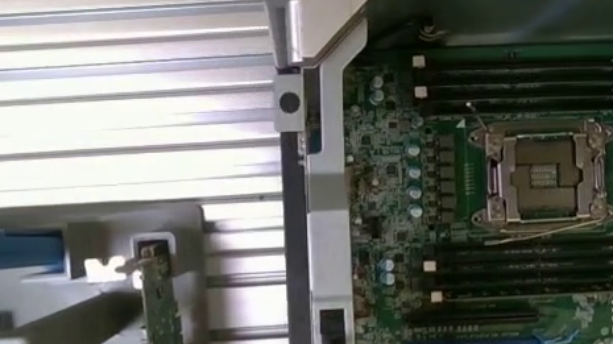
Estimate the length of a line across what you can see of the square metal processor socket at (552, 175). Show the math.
True size ≈ 8.2 cm
Edges: (487, 178), (605, 174)
Size in the image = sqrt((605 - 487)^2 + (178 - 174)^2) = 118 px
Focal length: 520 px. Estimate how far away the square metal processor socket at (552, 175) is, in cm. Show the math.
Depth = focal length * true size / size in the image = 520 * 8.2 / 118 = 36.1 cm
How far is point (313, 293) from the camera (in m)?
0.209
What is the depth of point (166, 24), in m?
0.376
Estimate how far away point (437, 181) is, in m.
0.356
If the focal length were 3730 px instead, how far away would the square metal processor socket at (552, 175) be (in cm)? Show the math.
Depth = focal length * true size / size in the image = 3730 * 8.2 / 118 = 259.2 cm
